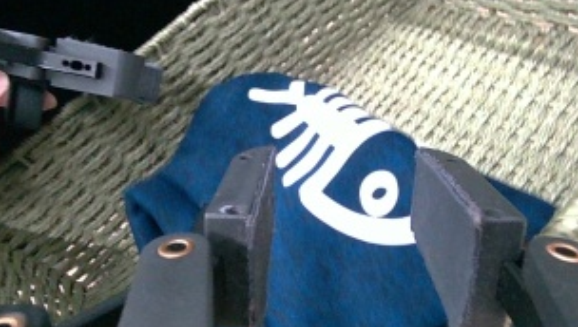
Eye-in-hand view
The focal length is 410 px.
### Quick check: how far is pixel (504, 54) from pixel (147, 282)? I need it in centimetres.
approximately 29.9 cm

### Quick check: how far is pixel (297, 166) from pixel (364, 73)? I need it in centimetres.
approximately 14.2 cm

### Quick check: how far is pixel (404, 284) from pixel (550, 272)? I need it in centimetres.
approximately 12.3 cm

